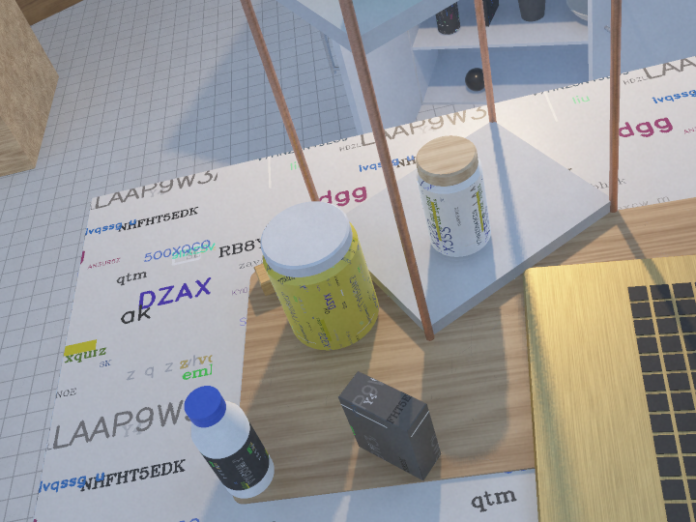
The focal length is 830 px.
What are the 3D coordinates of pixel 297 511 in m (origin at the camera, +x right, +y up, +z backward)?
(-0.042, -0.210, -0.696)

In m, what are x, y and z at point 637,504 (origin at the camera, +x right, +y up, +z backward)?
(0.217, -0.182, -0.622)

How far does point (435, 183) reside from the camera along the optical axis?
2.456 ft

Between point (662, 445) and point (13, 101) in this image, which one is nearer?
point (662, 445)

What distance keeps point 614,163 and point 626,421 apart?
25.2 cm

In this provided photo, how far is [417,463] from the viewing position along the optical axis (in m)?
0.665

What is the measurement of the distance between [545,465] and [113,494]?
38.1 cm

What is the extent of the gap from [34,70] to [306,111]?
84.5cm

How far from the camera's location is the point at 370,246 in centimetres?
85.8

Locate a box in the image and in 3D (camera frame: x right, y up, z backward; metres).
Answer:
(391, 424), at (0.033, -0.126, -0.638)

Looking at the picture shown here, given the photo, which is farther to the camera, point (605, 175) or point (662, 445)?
point (605, 175)

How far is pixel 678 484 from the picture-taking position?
0.624 metres

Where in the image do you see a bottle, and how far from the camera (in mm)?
(228, 443), 653 mm

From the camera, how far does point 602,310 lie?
2.443ft

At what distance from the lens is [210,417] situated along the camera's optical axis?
635 millimetres

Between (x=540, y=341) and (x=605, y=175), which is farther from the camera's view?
(x=605, y=175)

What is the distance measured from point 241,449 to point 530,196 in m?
0.395

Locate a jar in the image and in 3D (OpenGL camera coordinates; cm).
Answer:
(320,275), at (-2.4, -1.2, -72.0)

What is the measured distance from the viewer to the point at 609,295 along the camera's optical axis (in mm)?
754

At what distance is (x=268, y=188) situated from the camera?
982mm
